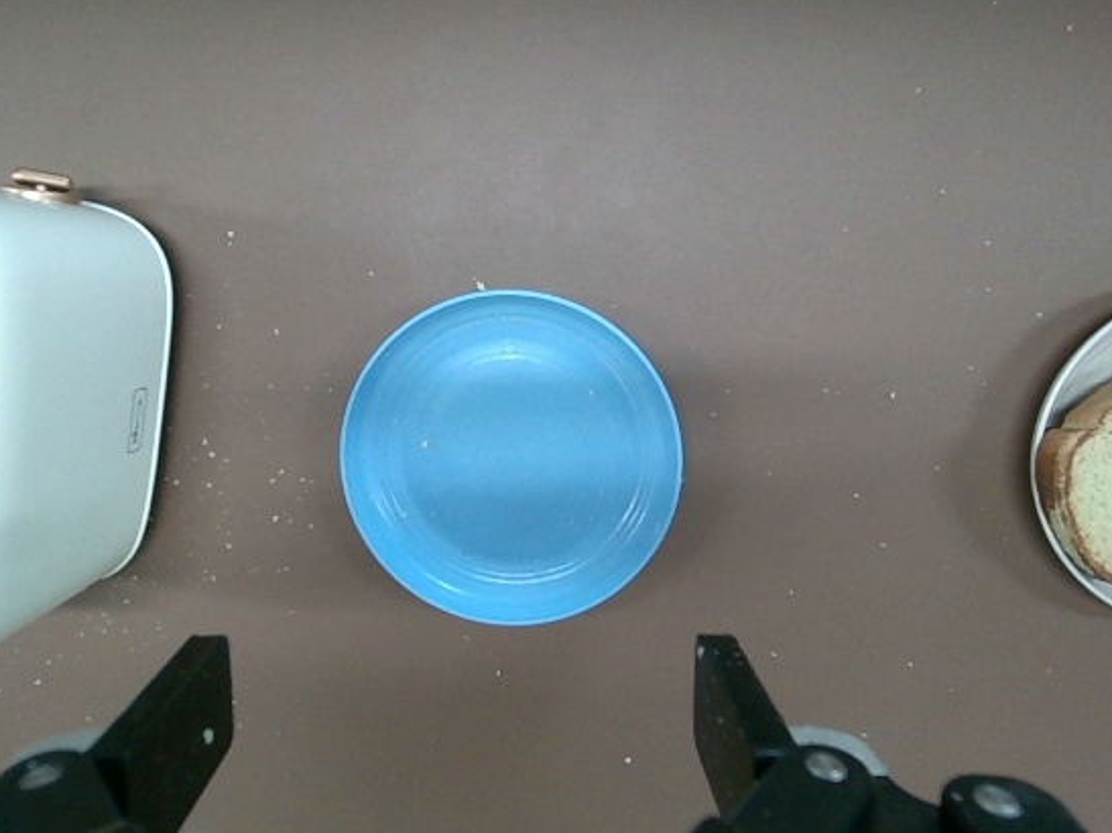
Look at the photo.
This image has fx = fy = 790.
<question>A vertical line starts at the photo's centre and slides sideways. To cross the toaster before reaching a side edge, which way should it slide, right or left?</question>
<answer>Left</answer>
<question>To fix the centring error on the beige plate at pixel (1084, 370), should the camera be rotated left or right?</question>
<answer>Right</answer>
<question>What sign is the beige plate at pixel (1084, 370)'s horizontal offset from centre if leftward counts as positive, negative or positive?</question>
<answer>Negative</answer>
